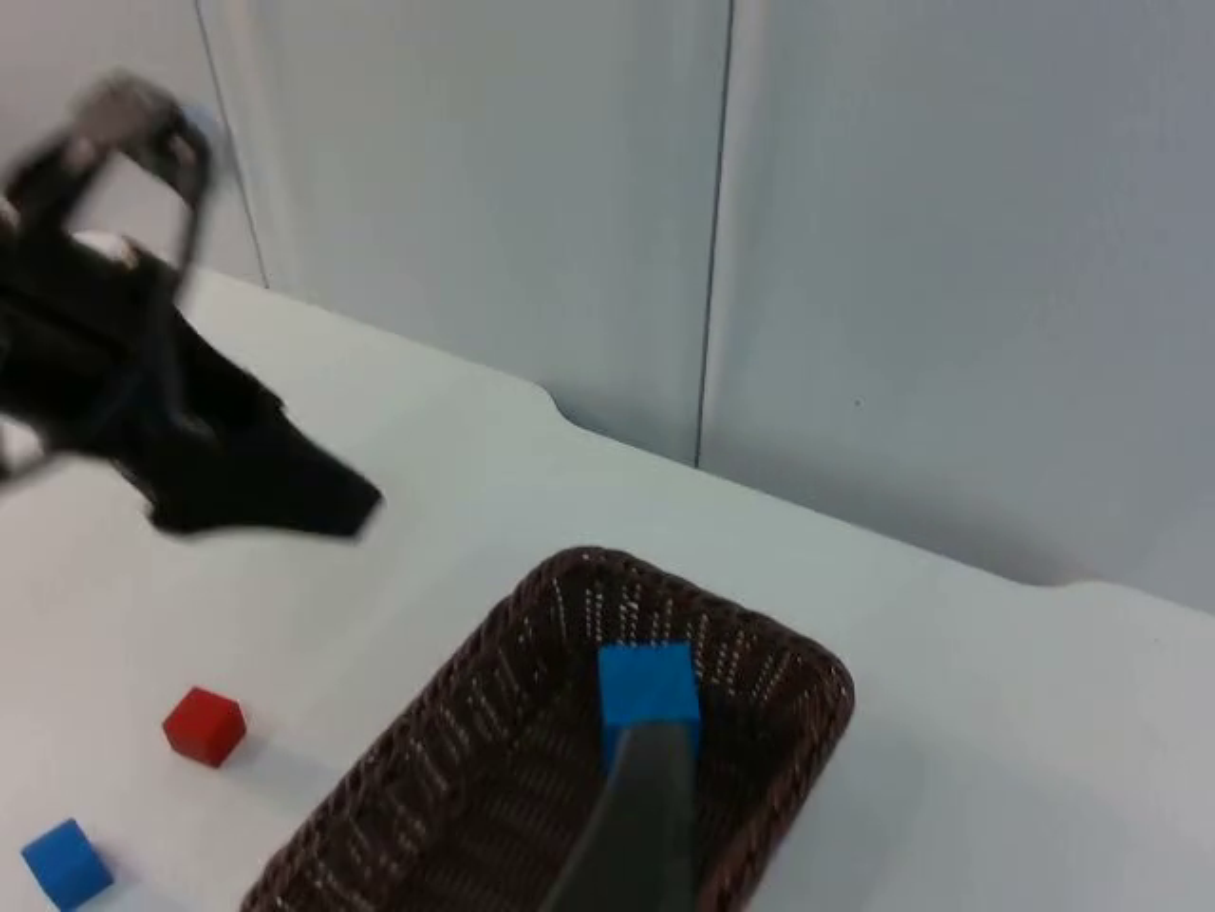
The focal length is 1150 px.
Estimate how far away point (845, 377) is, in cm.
74.2
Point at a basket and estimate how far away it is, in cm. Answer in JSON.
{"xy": [462, 812], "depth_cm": 61.7}
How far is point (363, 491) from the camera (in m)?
0.411
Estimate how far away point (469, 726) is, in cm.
62.3
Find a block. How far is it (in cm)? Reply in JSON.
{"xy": [204, 726], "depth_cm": 63.7}
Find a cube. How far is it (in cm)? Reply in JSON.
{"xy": [648, 683], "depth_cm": 60.5}
